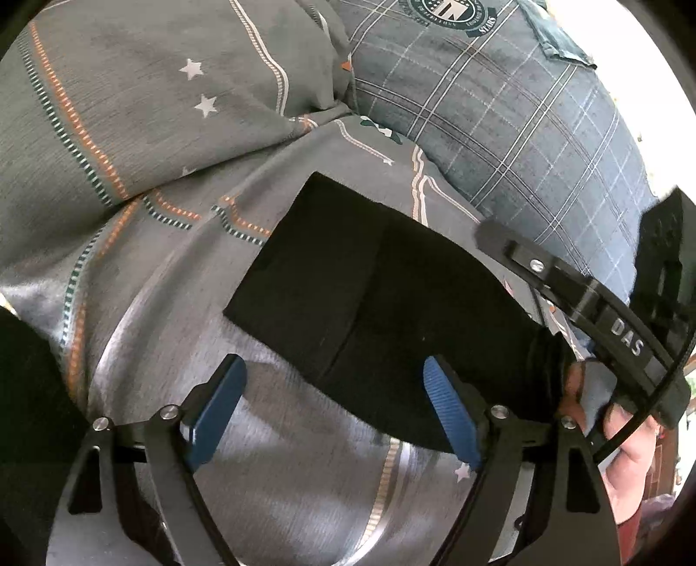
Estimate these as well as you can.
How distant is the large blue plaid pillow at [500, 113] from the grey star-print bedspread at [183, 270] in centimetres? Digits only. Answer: 47.5
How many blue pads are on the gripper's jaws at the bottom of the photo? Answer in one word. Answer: Two
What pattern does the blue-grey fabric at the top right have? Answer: It has a plaid pattern of crossing light and dark lines.
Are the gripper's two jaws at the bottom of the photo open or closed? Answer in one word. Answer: Open
